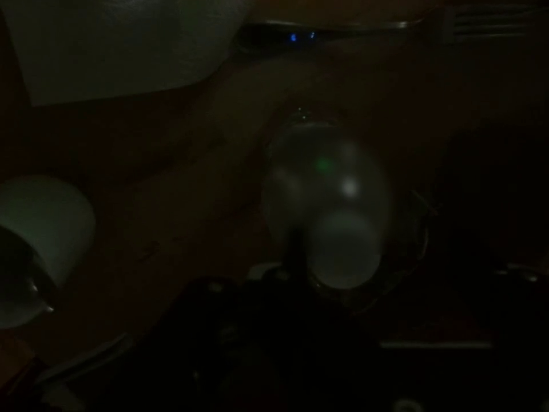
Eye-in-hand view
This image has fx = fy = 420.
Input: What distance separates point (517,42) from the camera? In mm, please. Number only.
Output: 309
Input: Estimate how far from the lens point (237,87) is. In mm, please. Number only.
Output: 320
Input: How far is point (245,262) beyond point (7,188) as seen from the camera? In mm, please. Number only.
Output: 80
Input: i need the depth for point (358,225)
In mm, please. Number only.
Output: 158
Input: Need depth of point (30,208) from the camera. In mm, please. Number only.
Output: 283
